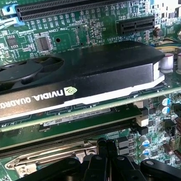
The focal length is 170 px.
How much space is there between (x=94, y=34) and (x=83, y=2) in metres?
0.025

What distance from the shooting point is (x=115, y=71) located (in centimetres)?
6.3

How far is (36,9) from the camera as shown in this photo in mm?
103

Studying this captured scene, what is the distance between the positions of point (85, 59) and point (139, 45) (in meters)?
0.031

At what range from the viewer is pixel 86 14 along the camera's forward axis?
0.117 m

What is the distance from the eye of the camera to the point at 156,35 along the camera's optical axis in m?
0.128

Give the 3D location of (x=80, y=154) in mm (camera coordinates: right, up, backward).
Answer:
(-10, -63, -164)

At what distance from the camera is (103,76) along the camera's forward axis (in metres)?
0.063

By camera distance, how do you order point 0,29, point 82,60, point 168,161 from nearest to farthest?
point 82,60 < point 0,29 < point 168,161

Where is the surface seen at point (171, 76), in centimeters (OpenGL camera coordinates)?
(3.8, 0.7, -7.8)

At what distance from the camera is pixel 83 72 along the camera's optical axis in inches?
2.54

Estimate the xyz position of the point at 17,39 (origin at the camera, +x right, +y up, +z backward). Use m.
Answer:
(-0.051, 0.035, -0.117)

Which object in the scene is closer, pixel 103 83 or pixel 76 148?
pixel 103 83

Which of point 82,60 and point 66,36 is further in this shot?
point 66,36

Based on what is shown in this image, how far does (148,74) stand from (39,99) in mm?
43

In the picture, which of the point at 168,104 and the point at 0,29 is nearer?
the point at 0,29

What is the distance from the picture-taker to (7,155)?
15.2 cm

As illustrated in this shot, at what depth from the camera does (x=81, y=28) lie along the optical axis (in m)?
0.121

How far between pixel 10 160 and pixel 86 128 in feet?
0.316

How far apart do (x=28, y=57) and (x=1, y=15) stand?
3.1 cm

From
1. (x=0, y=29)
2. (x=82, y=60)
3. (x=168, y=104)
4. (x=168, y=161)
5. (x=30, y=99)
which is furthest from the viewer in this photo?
(x=168, y=161)

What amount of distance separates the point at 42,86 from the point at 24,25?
2.88 inches

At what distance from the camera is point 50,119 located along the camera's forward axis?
0.065 meters
